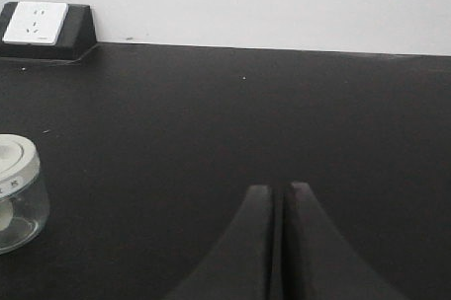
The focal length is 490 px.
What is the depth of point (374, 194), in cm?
51.8
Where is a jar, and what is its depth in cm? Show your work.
Pixel: (4, 193)
Opposite edges: (5, 134), (5, 252)
Size in the image = 252 - 134 = 118 px
Actual size ≈ 10.1 cm
Depth = focal length * actual size / size in the image = 490 * 10.1 / 118 = 41.9 cm
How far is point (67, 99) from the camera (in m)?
0.691
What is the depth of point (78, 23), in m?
0.834
